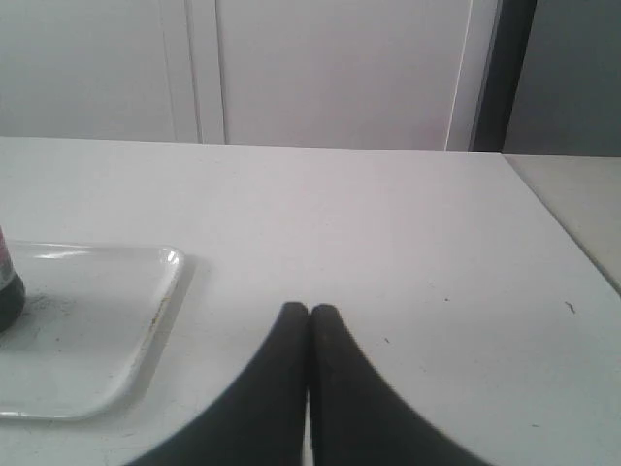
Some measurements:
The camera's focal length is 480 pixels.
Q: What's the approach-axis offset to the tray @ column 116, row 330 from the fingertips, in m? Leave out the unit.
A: 0.220
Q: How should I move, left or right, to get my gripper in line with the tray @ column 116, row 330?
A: left
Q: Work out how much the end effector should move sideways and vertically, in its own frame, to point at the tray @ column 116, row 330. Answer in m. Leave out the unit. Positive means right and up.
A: [-0.147, -0.147]
